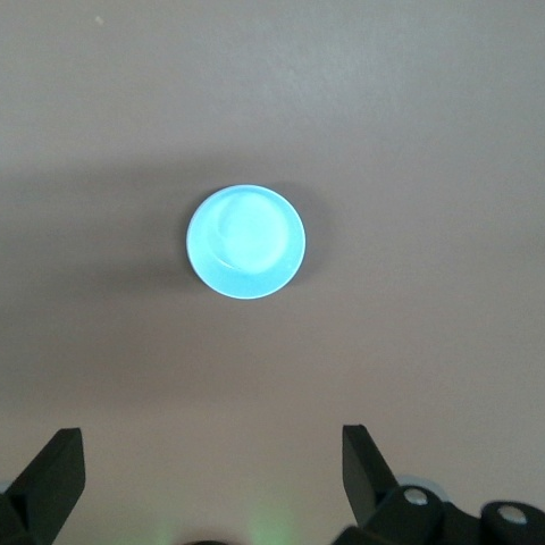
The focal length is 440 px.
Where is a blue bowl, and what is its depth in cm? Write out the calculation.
Location: (245, 242)
Opposite edges: (185, 242), (305, 242)
Size in pixels = 305 - 185 = 120 px
Actual size ~ 12.7 cm
Depth = focal length * actual size / size in pixels = 440 * 12.7 / 120 = 46.6 cm
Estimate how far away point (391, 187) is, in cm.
47.7
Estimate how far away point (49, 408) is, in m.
0.581
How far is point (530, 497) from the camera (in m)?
0.628
